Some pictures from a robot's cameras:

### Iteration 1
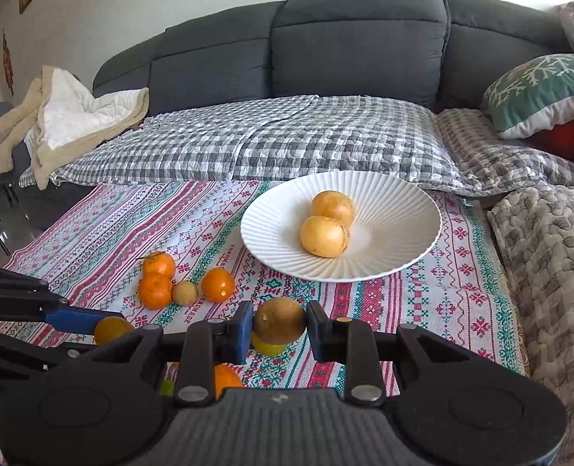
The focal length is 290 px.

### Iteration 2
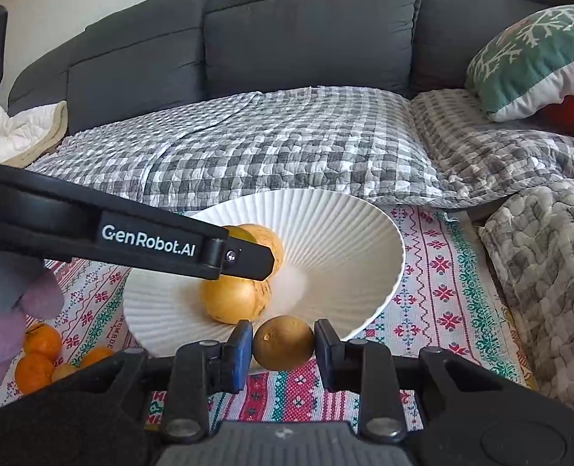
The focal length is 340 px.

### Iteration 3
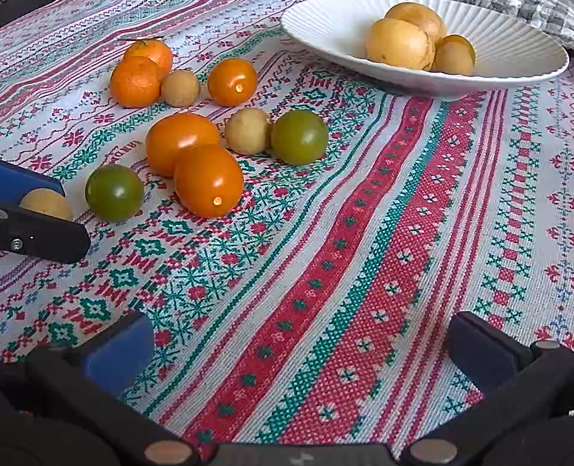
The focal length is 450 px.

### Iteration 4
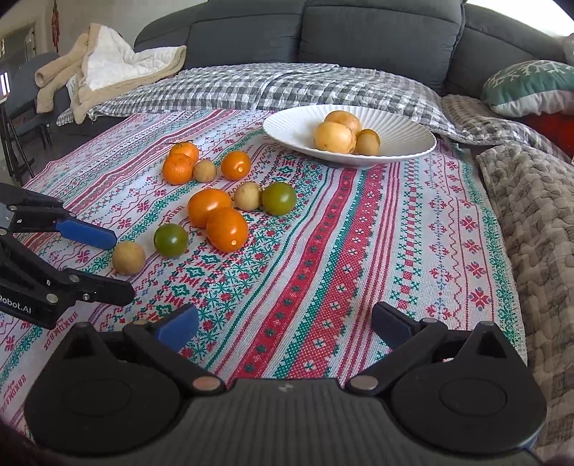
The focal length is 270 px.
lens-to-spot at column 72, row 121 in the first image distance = 989 mm.
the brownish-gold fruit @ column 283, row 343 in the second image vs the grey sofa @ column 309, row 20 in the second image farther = The grey sofa.
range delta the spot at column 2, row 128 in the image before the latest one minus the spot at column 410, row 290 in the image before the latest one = 100 mm.
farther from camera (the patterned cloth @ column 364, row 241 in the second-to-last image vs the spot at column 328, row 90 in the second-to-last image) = The spot at column 328, row 90 in the second-to-last image.
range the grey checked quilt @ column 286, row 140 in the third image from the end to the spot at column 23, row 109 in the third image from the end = 1410 mm.
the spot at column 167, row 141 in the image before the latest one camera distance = 209 mm.
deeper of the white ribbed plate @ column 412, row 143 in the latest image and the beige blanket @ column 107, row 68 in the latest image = The beige blanket.
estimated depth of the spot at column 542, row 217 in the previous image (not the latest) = 190 mm.
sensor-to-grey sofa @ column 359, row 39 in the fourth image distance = 689 mm.
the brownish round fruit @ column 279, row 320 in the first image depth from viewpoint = 136 mm.
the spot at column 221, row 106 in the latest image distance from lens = 495 mm.
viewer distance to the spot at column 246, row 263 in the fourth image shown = 189 mm.
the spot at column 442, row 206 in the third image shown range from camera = 199 mm.
